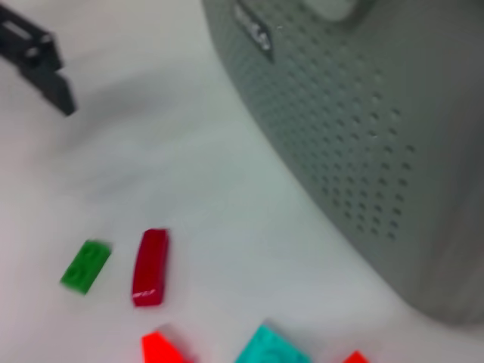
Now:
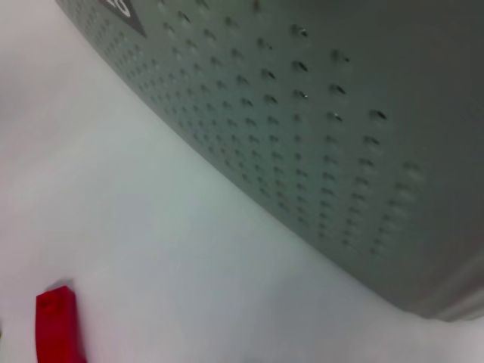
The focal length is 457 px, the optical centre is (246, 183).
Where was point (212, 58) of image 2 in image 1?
[311, 77]
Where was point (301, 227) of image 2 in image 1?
[345, 223]
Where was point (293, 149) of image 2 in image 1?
[347, 144]
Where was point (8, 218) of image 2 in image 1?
[138, 177]
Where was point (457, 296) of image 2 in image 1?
[442, 276]
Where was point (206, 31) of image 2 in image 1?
[311, 58]
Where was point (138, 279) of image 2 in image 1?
[216, 238]
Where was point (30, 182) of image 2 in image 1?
[159, 157]
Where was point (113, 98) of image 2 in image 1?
[232, 114]
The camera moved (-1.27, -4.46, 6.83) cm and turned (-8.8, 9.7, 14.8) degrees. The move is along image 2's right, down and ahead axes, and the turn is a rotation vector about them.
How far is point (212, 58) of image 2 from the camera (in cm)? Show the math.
Same point in image 1: (311, 77)
Lens distortion: small
Corrected for the turn = (311, 77) rotated by (8.8, -9.7, -14.8) degrees = (195, -3)
Disparity in y = -3 - 58 = -61 px
Pixels from centre = -3 - 183 = -186 px
Depth = (focal length × move down - pixels from centre × move ahead) / disparity = (457 × (-4.46) - (-186) × 6.83) / (-61) = (-2038.22 - (-1270.38)) / (-61) = -767.84 / (-61) = 12.6 cm
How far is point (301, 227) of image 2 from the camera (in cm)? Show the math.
Same point in image 1: (345, 223)
Lens distortion: small
Corrected for the turn = (345, 223) rotated by (8.8, -9.7, -14.8) degrees = (265, 137)
Disparity in y = 137 - 227 = -90 px
Pixels from centre = 137 - 183 = -46 px
Depth = (focal length × move down - pixels from centre × move ahead) / disparity = (457 × (-4.46) - (-46) × 6.83) / (-90) = (-2038.22 - (-314.18)) / (-90) = -1724.04 / (-90) = 19.2 cm
